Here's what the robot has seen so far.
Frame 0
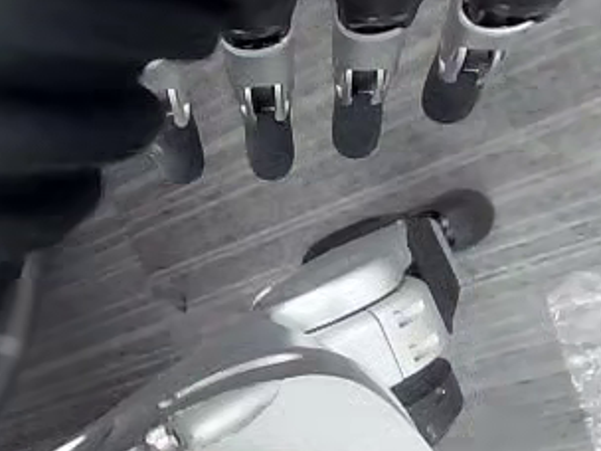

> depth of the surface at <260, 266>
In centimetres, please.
62.6 cm
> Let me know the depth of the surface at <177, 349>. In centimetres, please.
65.5 cm
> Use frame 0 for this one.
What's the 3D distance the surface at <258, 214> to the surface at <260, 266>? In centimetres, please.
5.4 cm
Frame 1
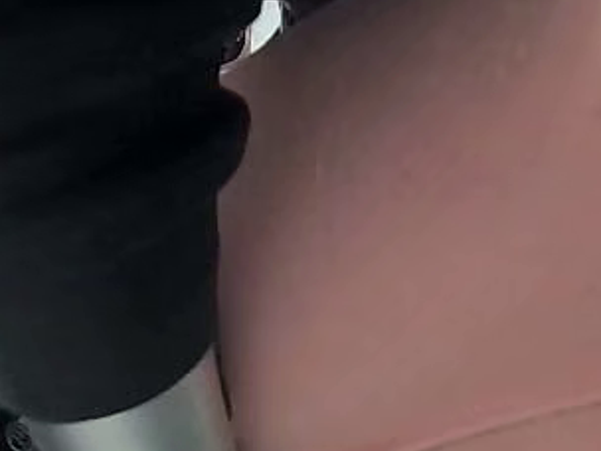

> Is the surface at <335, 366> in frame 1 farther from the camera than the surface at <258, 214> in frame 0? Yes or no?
no
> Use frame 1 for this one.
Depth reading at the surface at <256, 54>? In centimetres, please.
7.9 cm
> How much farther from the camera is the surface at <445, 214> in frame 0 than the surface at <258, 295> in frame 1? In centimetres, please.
50.8 cm
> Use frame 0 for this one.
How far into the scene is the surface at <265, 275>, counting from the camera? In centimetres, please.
62.5 cm
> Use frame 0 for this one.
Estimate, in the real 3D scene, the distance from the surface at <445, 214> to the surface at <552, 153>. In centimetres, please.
9.9 cm
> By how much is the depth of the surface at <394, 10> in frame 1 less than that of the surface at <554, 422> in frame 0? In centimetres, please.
52.1 cm
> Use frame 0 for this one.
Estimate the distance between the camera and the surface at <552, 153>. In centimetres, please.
56.2 cm
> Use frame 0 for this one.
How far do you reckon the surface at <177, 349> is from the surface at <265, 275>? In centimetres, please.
13.7 cm
